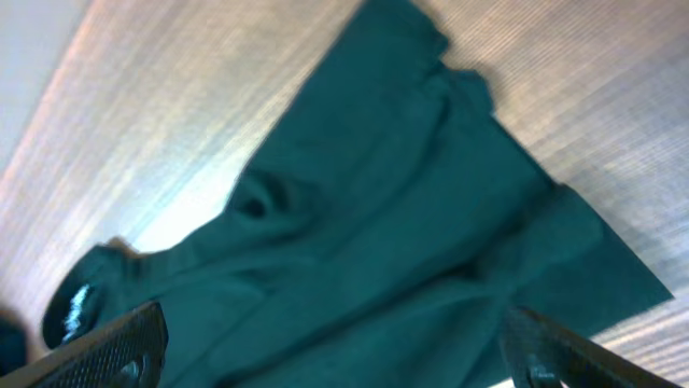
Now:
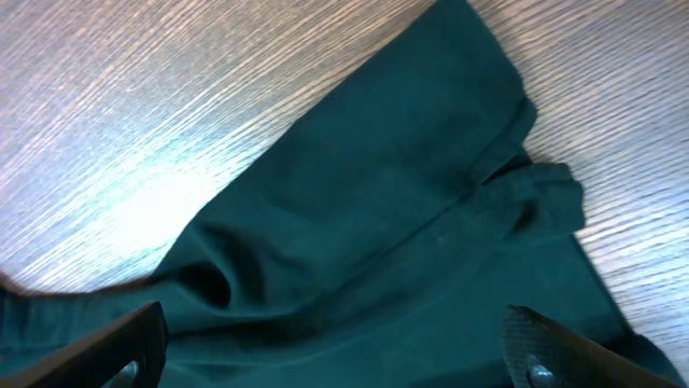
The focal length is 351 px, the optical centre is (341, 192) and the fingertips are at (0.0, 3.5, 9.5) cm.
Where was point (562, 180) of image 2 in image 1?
[466, 76]
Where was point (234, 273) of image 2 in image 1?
[268, 198]
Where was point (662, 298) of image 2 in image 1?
[576, 157]
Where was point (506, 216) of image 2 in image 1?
[431, 108]
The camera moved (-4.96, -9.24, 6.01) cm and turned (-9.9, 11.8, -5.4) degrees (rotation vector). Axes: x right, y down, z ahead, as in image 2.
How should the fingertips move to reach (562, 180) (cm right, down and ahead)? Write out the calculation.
Same point in image 1: (466, 76)
Lens distortion: small
Corrected for the turn = (466, 76) rotated by (9.9, -11.8, 5.4) degrees = (408, 22)
Parallax in y = 22 - 180 = -158 px
Pixels from centre = 22 - 192 = -170 px
Depth = (focal length * move down - pixels from centre * move ahead) / parallax = (351 * (-9.24) - (-170) * 6.01) / (-158) = (-3243.24 - (-1021.7)) / (-158) = -2221.54 / (-158) = 14.1 cm
Right of the camera = (x - centre x) * depth / focal length = (562 - 341) * 14.1 / 351 = 8.9 cm
Down from the camera = (y - centre y) * depth / focal length = (180 - 192) * 14.1 / 351 = -0.5 cm
Offset = (right, down, depth) - fingertips = (8.9, -0.5, 14.1) - (0.0, 3.5, 9.5) = (8.9, -4.0, 4.6) cm
Between the fingers? no
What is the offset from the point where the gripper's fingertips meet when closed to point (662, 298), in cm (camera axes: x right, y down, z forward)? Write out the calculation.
Same point in image 1: (576, 157)
Lens distortion: small
Corrected for the turn = (576, 157) rotated by (9.9, -11.8, 5.4) degrees = (492, 119)
Parallax in y = 119 - 298 = -179 px
Pixels from centre = 119 - 192 = -73 px
Depth = (focal length * move down - pixels from centre * move ahead) / parallax = (351 * (-9.24) - (-73) * 6.01) / (-179) = (-3243.24 - (-438.73)) / (-179) = -2804.51 / (-179) = 15.7 cm
Right of the camera ≈ 14.6 cm
Down from the camera ≈ 4.7 cm
Offset = (right, down, depth) - fingertips = (14.6, 4.7, 15.7) - (0.0, 3.5, 9.5) = (14.6, 1.2, 6.2) cm
Between the fingers? no
